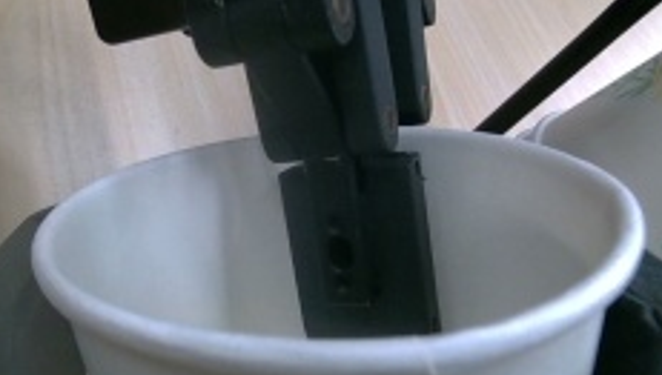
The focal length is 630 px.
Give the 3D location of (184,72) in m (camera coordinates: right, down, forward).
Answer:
(-0.055, -0.043, 0.228)

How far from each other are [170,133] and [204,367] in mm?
168

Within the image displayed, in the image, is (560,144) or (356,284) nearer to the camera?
(356,284)

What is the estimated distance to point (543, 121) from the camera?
0.20 m

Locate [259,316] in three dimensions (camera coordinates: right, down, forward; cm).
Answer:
(-1.4, 2.4, 11.7)

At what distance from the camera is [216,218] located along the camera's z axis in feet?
0.35

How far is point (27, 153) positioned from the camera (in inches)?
7.05

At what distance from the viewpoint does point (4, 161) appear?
0.570 ft

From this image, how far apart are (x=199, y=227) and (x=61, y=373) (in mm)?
37

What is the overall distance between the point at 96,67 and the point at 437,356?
189 mm

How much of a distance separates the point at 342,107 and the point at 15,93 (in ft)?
0.44

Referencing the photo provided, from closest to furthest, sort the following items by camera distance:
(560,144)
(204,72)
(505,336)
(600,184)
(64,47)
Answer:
(505,336) < (600,184) < (560,144) < (64,47) < (204,72)

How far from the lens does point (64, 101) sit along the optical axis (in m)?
0.20

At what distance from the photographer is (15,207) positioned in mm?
168

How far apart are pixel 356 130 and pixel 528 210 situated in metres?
0.03

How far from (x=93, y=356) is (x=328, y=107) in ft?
0.17

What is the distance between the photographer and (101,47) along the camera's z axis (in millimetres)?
214

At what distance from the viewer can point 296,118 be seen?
0.329 ft

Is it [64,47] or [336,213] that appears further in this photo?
[64,47]

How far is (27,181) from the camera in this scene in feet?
0.57

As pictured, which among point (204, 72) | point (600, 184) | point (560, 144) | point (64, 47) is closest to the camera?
point (600, 184)

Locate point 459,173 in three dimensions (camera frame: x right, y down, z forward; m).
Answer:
(0.020, -0.002, 0.101)

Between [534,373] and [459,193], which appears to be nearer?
[534,373]
